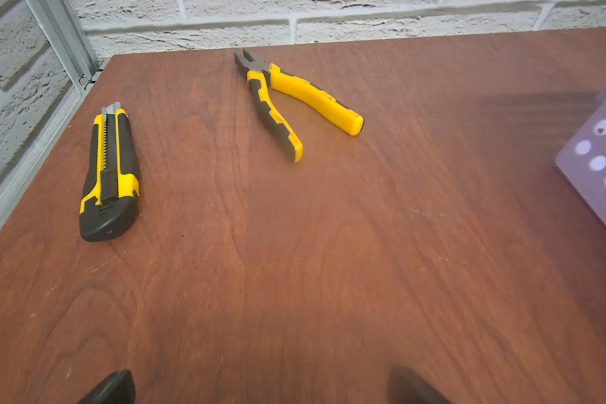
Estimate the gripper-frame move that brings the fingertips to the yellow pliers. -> right 0.1 centimetres / up 8.5 centimetres / forward 25.8 centimetres
